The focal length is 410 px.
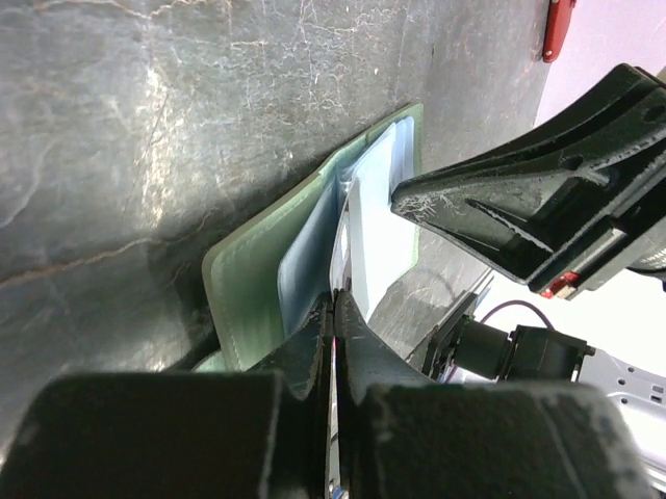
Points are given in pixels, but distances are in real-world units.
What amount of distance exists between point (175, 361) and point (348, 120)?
0.364 ft

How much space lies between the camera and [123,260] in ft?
0.321

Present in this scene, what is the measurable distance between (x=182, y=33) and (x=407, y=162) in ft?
0.487

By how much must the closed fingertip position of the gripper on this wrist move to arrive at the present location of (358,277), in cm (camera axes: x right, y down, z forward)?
(1.1, -0.7, 4.0)

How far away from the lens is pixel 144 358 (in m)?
0.112

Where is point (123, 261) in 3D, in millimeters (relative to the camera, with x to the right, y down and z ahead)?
(-52, 3, 98)

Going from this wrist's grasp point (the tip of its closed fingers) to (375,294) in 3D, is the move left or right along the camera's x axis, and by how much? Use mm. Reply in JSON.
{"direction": "right", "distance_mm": 21}

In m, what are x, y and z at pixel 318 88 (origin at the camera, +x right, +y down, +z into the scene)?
(-0.007, -0.057, 0.144)

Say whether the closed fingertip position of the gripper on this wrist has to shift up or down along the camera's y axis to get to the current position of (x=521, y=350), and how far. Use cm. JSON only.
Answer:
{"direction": "down", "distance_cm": 9.4}

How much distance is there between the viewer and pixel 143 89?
9.0 cm

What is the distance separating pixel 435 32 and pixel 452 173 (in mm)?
82

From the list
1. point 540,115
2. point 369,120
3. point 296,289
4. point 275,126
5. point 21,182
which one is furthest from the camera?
point 540,115

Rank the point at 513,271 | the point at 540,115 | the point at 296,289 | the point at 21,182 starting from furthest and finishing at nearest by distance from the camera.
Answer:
the point at 540,115
the point at 513,271
the point at 296,289
the point at 21,182

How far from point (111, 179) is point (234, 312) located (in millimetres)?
57

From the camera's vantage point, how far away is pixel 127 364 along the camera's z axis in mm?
108

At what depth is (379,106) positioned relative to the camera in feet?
0.609

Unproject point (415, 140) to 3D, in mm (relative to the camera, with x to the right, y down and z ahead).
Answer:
(43, -62, 229)

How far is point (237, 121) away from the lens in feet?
0.379

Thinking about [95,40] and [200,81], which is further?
[200,81]

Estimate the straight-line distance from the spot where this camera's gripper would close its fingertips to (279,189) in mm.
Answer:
46

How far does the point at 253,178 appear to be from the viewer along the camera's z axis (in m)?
0.128

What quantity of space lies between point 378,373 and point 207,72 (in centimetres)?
8.3

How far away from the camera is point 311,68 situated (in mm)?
137

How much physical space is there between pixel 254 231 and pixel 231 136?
0.099 ft

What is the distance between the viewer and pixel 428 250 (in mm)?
328

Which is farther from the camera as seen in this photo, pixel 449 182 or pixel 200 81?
pixel 449 182
